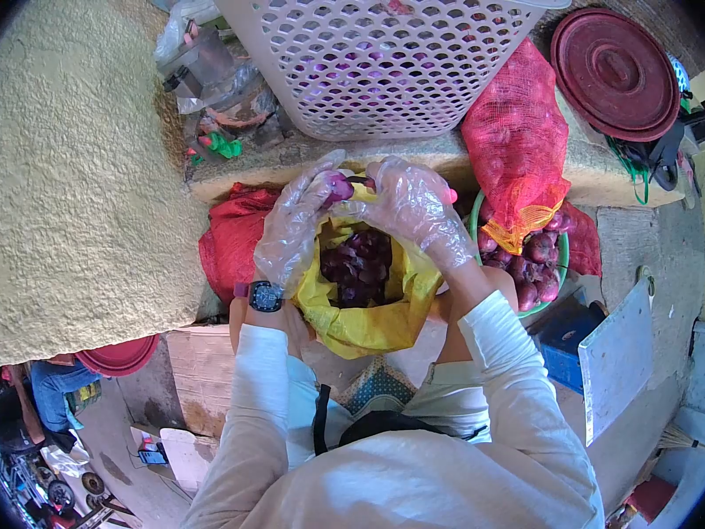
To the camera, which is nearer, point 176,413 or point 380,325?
point 380,325

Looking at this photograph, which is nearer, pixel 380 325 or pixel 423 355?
pixel 380 325

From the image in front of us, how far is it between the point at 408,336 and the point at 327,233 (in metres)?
0.337

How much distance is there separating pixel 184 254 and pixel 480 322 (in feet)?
2.017

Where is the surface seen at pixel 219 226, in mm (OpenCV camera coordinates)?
(-318, -90, 594)

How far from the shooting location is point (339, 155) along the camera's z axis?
1.158 ft

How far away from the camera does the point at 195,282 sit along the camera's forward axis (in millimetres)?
595

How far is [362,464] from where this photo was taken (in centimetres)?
23.3

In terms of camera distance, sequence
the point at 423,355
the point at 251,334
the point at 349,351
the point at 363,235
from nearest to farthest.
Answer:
1. the point at 251,334
2. the point at 349,351
3. the point at 363,235
4. the point at 423,355

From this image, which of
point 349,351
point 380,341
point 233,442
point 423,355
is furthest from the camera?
point 423,355

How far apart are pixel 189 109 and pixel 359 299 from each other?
58.8 cm

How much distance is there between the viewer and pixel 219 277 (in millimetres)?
634

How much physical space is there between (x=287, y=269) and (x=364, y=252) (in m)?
0.391

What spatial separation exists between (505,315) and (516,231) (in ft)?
0.706

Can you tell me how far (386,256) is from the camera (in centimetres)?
68.7

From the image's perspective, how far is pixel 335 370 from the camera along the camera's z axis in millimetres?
853

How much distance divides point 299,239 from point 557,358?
946 millimetres

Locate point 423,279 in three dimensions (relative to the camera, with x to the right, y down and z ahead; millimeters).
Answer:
(130, 28, 488)

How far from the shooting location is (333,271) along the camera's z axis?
71.1 centimetres

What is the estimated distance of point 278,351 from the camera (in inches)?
13.26

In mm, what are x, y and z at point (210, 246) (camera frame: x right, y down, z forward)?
(-362, -46, 630)

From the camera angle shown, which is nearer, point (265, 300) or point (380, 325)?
point (265, 300)

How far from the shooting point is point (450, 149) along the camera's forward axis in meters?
0.509
